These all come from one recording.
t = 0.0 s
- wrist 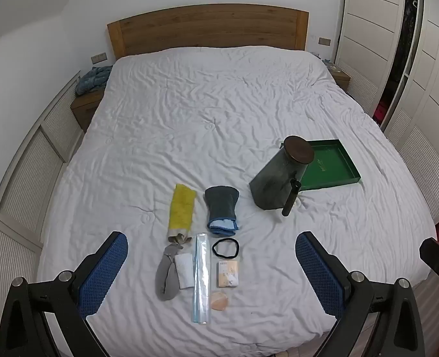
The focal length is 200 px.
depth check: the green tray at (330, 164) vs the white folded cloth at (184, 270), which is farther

the green tray

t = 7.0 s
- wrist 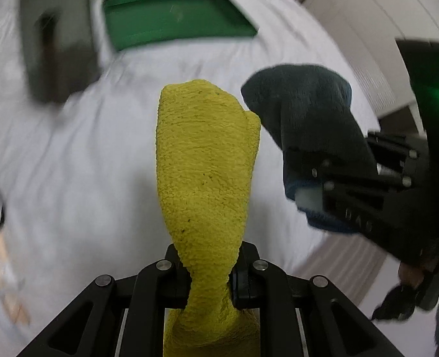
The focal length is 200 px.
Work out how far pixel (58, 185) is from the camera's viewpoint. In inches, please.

around 7 inches

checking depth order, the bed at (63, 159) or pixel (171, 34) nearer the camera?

the bed at (63, 159)

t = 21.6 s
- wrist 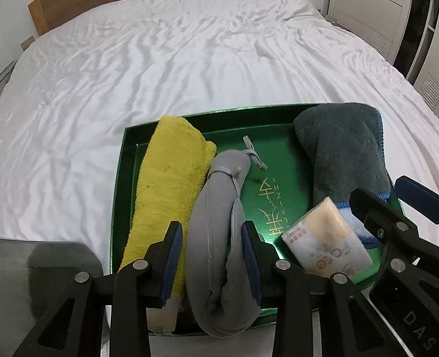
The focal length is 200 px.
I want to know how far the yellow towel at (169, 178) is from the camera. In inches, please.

around 7 inches

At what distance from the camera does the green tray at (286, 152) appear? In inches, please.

around 9 inches

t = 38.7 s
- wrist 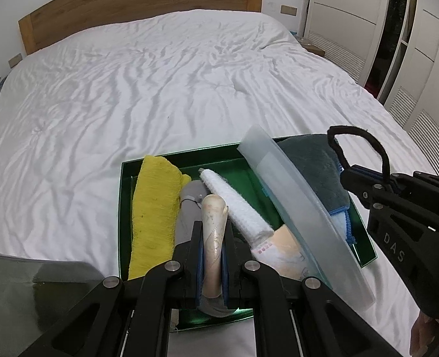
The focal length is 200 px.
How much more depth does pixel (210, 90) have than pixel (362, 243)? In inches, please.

around 8 inches

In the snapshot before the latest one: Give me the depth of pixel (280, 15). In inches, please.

around 22 inches

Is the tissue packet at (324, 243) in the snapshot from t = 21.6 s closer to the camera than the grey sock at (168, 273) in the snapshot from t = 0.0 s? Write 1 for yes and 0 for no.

1

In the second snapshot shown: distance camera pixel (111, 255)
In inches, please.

around 8 inches

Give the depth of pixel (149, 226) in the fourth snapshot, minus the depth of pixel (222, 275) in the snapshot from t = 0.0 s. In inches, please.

-10 inches

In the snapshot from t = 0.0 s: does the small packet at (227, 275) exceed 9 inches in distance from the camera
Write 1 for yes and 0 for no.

1

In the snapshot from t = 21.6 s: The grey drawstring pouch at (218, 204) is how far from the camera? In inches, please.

around 6 inches

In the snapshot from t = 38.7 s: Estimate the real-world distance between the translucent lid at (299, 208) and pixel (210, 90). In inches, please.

around 13 inches

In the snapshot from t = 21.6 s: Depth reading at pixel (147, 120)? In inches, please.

around 10 inches

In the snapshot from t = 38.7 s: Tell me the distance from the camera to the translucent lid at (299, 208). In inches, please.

around 8 inches

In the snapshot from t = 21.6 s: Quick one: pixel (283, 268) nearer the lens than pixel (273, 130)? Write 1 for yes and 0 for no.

1

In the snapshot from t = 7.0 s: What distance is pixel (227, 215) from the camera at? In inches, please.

around 3 inches

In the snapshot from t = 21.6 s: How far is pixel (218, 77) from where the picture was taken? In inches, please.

around 12 inches

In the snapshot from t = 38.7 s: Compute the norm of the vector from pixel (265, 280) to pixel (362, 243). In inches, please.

around 9 inches

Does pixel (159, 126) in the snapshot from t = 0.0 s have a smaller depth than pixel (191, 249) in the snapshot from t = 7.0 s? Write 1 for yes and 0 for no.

0

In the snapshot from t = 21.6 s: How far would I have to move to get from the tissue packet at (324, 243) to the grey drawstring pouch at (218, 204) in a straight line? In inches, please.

around 4 inches

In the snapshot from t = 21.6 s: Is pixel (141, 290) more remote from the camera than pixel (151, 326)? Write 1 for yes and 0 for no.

0

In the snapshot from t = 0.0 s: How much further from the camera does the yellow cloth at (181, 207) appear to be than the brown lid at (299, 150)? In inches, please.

around 5 inches

